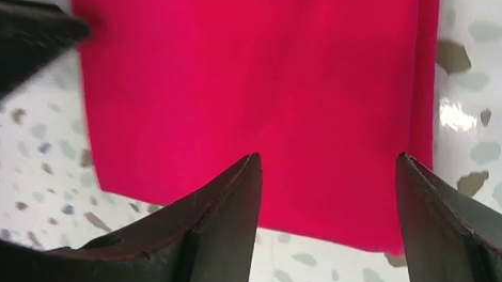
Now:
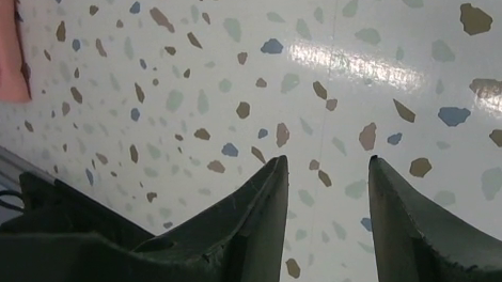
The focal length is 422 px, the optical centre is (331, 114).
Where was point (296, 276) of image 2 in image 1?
out of view
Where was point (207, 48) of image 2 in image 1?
hidden
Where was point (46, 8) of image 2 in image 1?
out of view
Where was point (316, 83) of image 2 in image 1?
out of view
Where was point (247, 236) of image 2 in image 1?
on the gripper
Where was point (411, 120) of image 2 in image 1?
out of view
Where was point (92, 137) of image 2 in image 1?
out of view
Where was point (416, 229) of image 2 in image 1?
on the gripper
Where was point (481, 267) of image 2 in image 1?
on the gripper
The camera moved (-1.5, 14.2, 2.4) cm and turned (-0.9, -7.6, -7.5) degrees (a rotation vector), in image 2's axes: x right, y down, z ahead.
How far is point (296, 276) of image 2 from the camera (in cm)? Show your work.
In image 1: out of view, so can't triangulate
Depth by eye ≈ 35.5 cm
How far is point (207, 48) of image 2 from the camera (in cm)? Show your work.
In image 1: hidden, so can't triangulate
Depth by eye ≈ 33.3 cm
